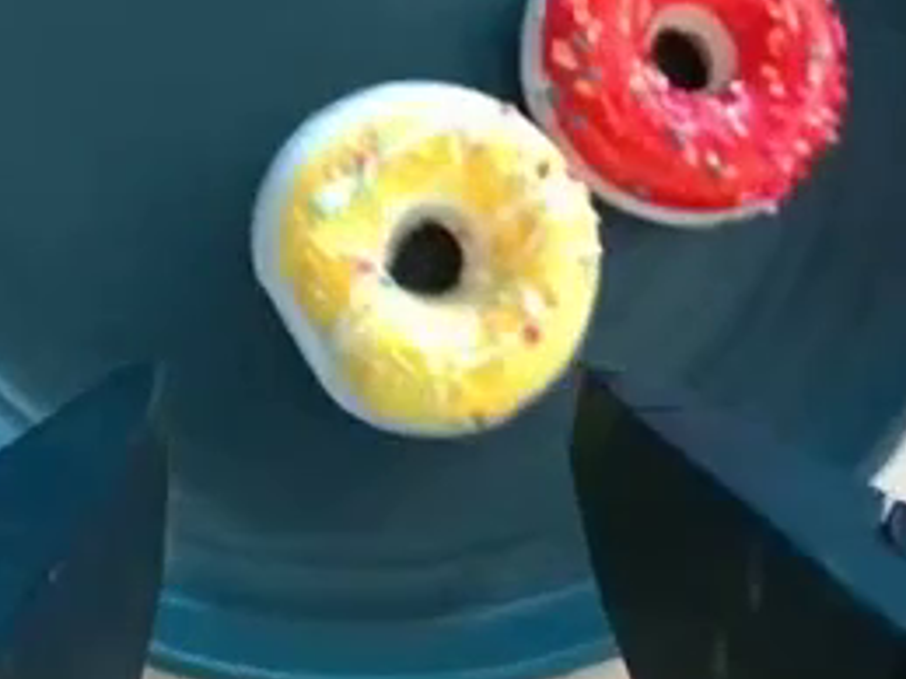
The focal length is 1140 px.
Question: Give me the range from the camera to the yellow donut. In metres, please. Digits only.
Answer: 0.155

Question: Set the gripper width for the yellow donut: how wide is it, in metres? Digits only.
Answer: 0.043

